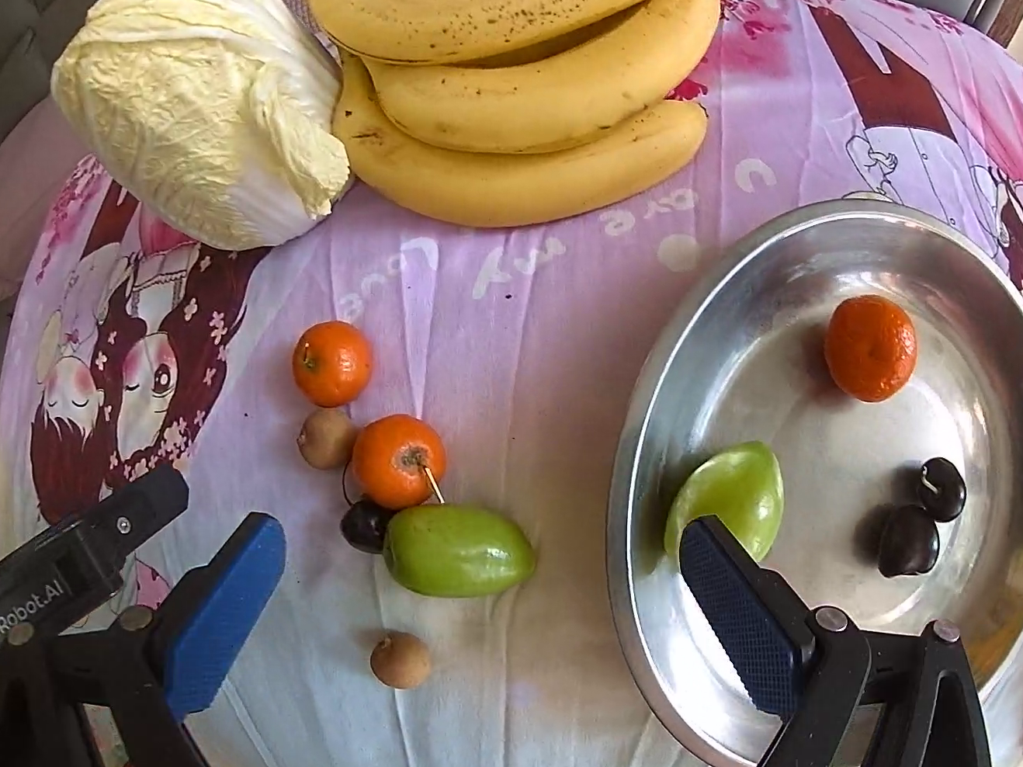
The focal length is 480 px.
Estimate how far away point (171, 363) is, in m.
0.26
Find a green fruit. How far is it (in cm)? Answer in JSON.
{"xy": [459, 550], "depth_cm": 16.0}
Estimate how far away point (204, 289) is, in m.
0.26
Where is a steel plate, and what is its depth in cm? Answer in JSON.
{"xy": [657, 420], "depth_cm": 15.2}
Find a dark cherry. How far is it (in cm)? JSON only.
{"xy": [365, 526], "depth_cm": 18.3}
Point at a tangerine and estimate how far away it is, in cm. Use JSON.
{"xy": [870, 348], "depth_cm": 12.7}
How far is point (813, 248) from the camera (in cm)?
14.8
